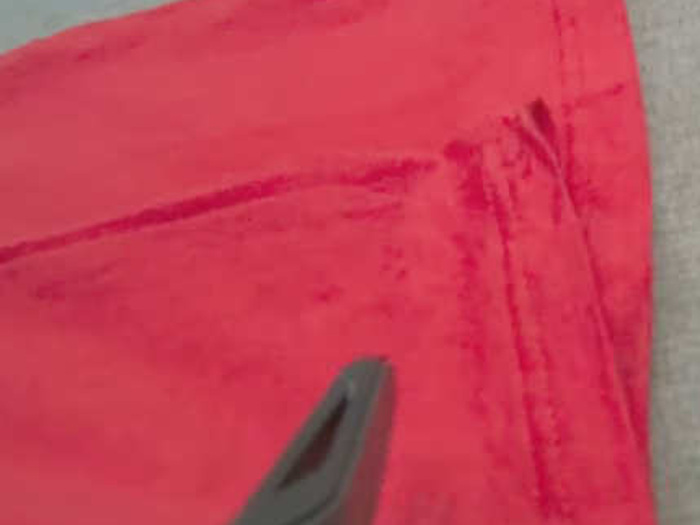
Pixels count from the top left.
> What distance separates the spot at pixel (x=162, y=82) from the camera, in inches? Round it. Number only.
10
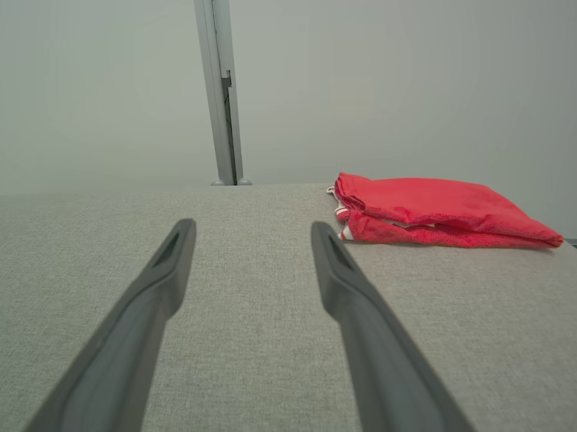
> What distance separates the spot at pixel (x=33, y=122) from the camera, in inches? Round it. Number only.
25
